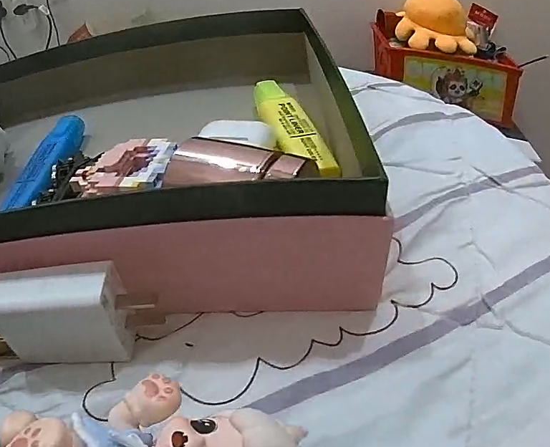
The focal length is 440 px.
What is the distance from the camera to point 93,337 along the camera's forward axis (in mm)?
146

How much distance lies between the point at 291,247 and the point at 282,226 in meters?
0.01

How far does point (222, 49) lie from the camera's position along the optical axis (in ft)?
1.07

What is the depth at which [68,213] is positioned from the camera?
5.53 inches

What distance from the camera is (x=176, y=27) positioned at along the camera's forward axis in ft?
1.04

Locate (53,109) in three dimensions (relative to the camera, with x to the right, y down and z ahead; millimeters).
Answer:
(-178, -107, 337)

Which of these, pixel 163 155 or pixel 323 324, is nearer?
pixel 323 324

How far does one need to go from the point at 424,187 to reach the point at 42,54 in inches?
11.84

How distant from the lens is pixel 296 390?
0.14 m

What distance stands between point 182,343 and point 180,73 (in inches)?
9.53

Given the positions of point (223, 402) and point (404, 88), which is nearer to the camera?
point (223, 402)

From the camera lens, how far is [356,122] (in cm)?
17.2

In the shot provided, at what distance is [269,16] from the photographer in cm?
31.5

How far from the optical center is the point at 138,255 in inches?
5.95

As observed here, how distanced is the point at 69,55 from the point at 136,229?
0.831 ft

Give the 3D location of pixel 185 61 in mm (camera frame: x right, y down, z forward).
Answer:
(-61, -130, 329)

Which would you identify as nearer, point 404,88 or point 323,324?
point 323,324

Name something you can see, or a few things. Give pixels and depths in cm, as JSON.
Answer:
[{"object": "yellow highlighter", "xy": [293, 129], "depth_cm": 24.6}]
